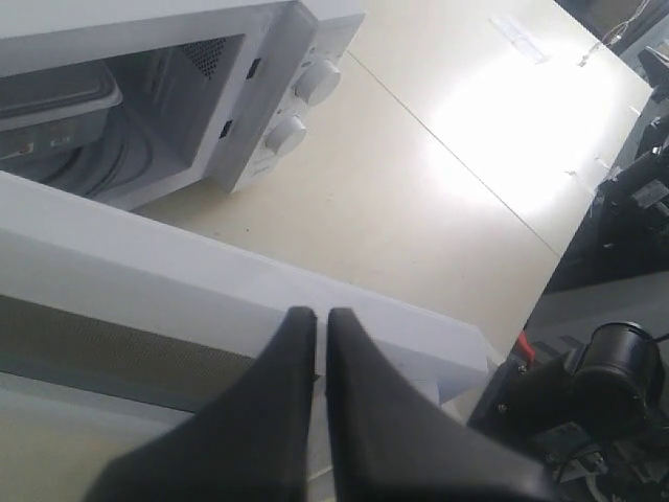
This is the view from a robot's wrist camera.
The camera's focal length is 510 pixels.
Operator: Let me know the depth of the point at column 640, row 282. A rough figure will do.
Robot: 139 centimetres
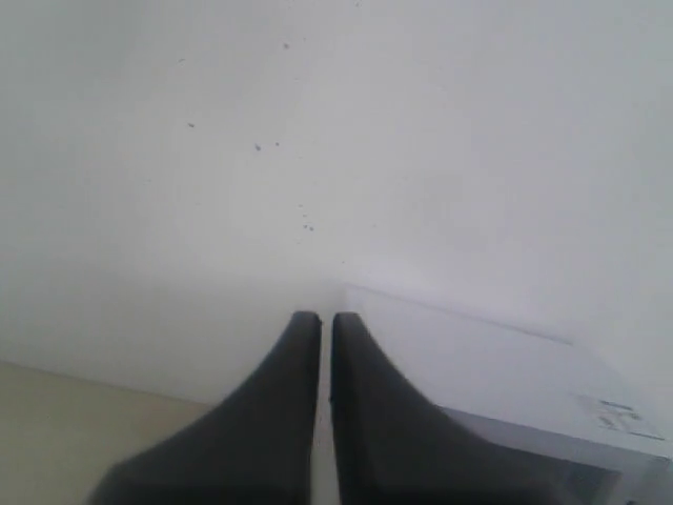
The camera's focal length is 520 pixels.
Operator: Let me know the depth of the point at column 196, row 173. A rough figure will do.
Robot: 69 centimetres
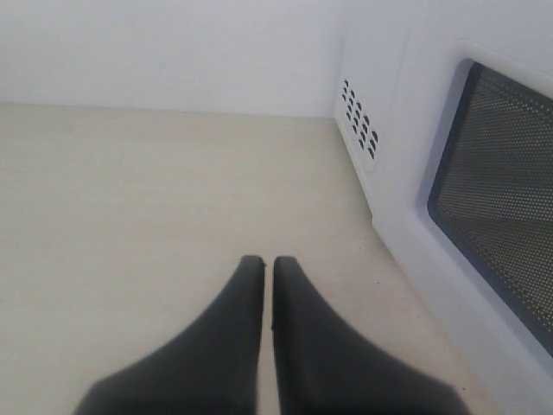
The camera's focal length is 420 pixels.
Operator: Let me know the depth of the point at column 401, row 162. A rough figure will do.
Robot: 37 centimetres
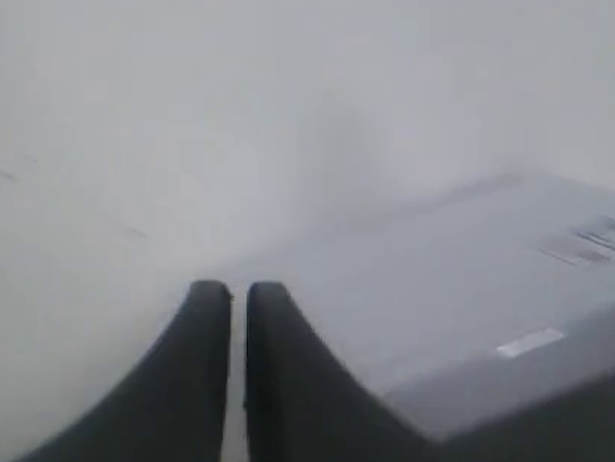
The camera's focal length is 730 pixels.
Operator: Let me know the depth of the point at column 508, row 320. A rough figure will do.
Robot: 60 centimetres
